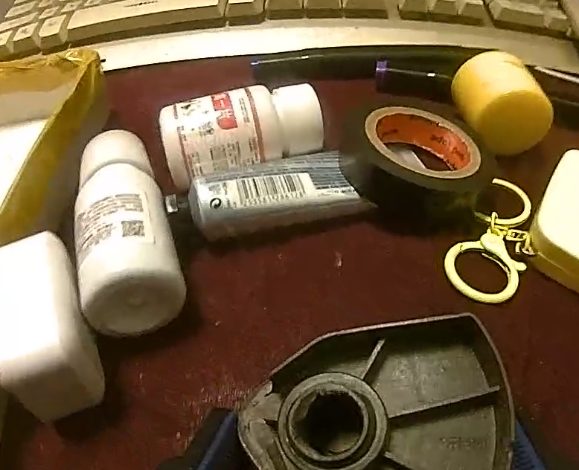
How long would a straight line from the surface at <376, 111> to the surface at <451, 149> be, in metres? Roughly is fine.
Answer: about 0.03 metres
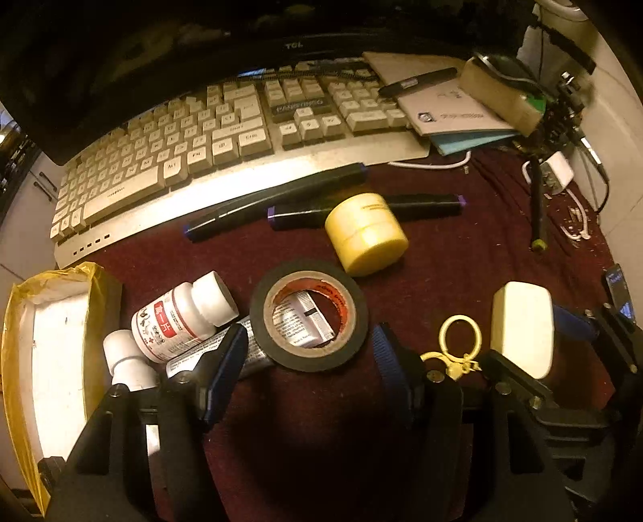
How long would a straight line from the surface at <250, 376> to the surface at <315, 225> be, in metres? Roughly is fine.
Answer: about 0.10 metres
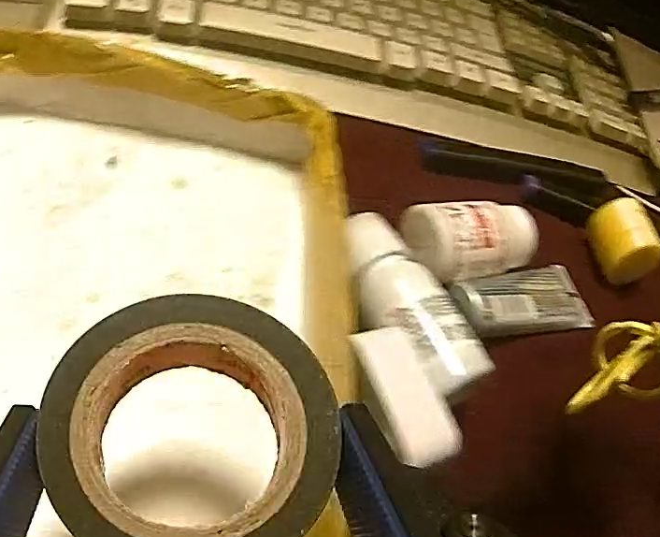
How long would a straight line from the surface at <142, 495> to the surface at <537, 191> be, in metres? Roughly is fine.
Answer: about 0.26 metres
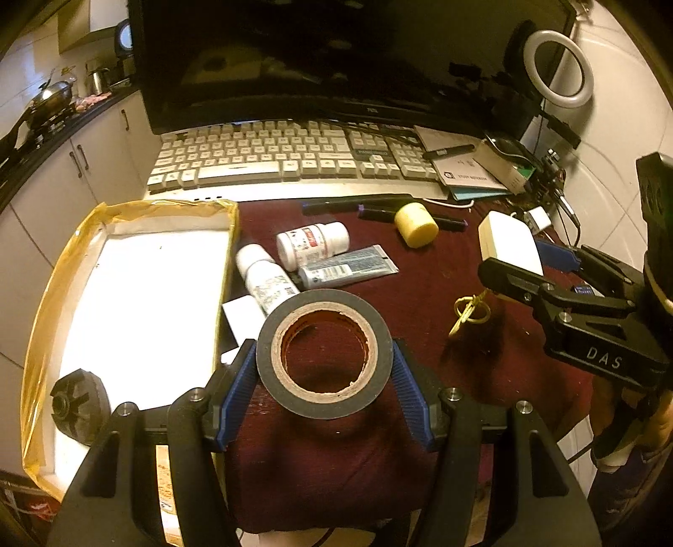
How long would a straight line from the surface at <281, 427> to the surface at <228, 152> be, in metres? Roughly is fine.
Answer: about 0.32 metres
